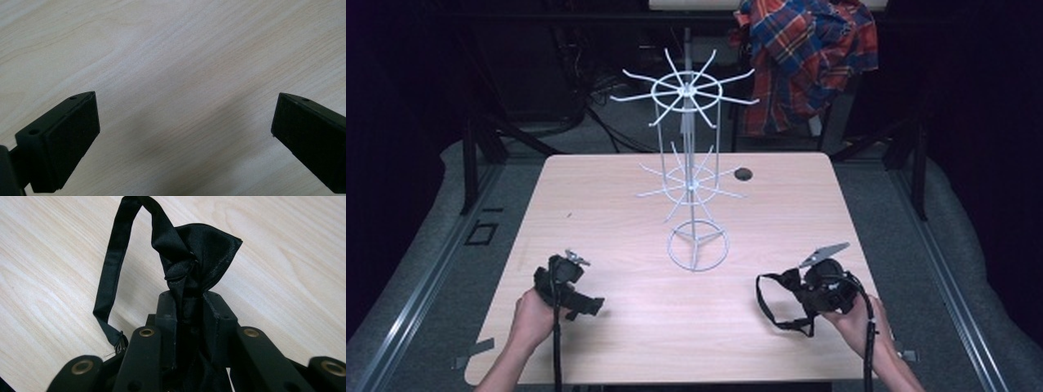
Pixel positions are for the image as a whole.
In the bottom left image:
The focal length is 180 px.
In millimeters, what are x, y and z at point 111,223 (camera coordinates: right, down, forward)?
(-62, -71, 180)

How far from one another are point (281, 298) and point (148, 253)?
137 millimetres

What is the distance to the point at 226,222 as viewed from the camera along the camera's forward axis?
0.186 meters

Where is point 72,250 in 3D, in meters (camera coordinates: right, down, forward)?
(-0.096, -0.042, 0.170)

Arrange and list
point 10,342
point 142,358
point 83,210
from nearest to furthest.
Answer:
point 142,358 < point 10,342 < point 83,210

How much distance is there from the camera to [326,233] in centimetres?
18.8

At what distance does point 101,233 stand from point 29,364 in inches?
5.20

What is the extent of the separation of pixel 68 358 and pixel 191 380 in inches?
4.55

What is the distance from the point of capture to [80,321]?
0.514 ft

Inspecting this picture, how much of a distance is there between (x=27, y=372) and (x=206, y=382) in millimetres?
151

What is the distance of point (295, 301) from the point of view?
0.172 meters

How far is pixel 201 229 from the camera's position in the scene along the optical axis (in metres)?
0.092

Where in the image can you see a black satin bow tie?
(196,253)

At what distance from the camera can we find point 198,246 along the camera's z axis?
0.309 ft

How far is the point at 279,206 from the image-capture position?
19.2 centimetres

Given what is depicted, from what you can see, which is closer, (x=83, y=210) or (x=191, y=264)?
(x=191, y=264)

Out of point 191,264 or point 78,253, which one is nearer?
point 191,264

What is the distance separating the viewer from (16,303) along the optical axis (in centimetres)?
15.7
